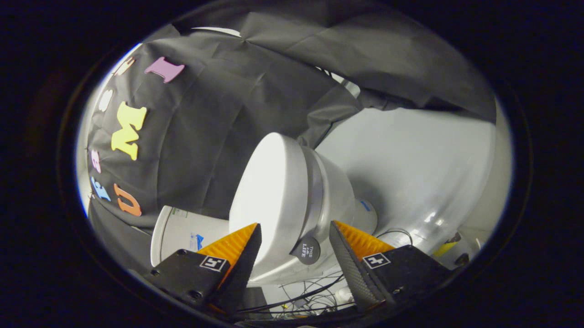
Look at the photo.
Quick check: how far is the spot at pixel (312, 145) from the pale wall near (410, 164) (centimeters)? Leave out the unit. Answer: 73.0
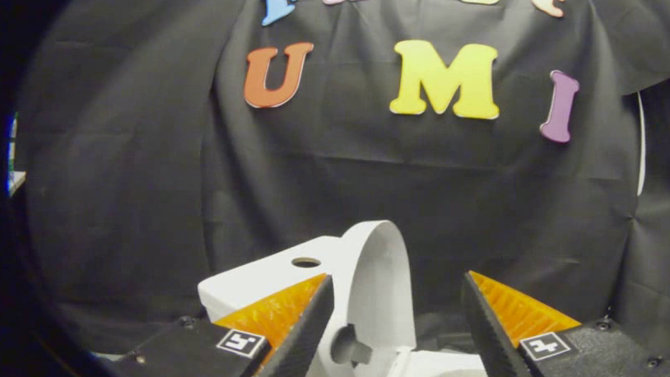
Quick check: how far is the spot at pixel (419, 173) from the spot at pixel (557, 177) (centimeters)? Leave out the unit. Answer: 56.7
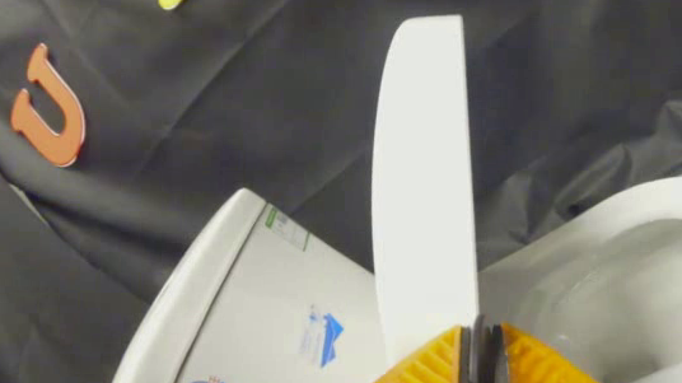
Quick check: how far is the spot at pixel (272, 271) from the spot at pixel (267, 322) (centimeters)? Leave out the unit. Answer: 7.9
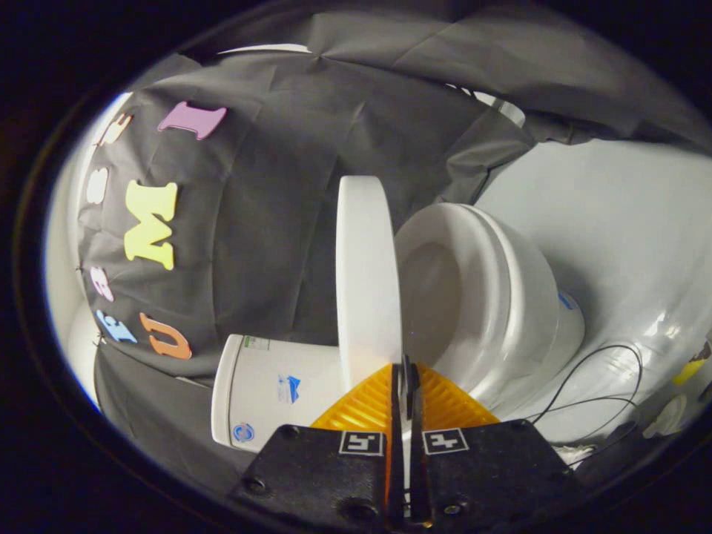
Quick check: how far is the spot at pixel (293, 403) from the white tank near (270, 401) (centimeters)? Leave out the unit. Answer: 5.1
